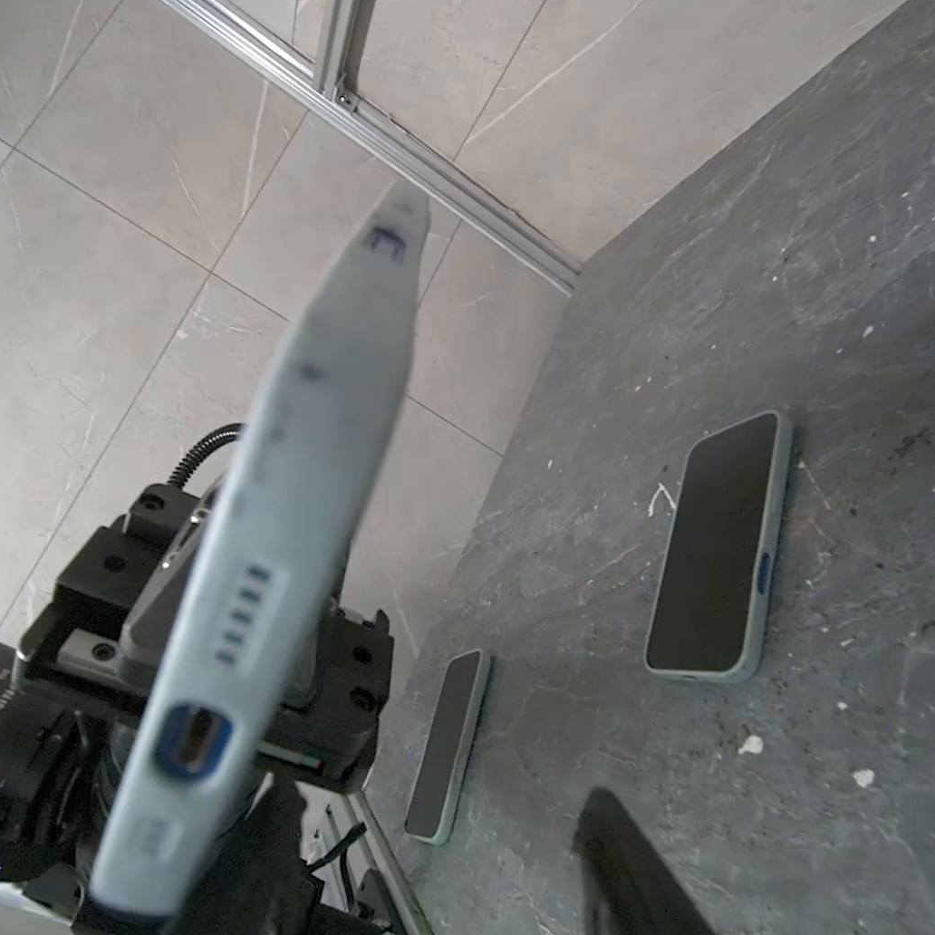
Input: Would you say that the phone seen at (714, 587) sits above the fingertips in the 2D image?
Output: Yes.
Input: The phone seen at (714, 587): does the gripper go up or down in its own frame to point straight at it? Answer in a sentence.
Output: In gripper coordinates, the vertical direction toward the phone seen at (714, 587) is down.
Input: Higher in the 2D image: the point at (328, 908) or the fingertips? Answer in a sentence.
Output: In the 2D image, the fingertips appear higher than the point at (328, 908).
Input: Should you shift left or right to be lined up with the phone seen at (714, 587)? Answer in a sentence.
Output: Relative to the end effector, the phone seen at (714, 587) falls on the right.
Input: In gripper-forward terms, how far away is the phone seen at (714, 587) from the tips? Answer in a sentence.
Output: The forward distance from the fingertips along the gripper's pointing direction to the phone seen at (714, 587) is 203 mm.
